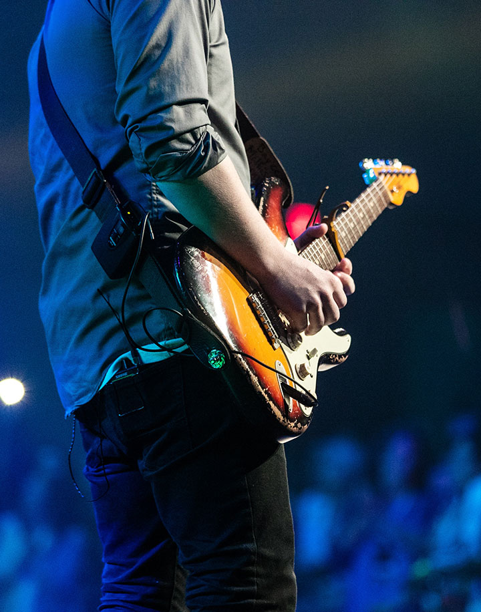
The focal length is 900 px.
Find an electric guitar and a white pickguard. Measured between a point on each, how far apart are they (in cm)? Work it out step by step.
Electric guitar: at (262, 322), depth: about 132.8 cm
White pickguard: at (314, 354), depth: about 149.2 cm
Offset in the image plane: about 10.6 cm
Depth offset = 149.2 - 132.8 = 16.4 cm
Straight-line distance = sqrt(offset in the image plane^2 + depth offset^2) = sqrt(10.6^2 + 16.4^2) = 19.5 cm
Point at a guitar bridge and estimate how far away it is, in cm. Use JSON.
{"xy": [264, 317], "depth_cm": 133.4}
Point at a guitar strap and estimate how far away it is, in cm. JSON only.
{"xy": [133, 214], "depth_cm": 126.7}
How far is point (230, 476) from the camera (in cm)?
122.2
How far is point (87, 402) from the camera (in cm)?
132.9
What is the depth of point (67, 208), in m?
1.372
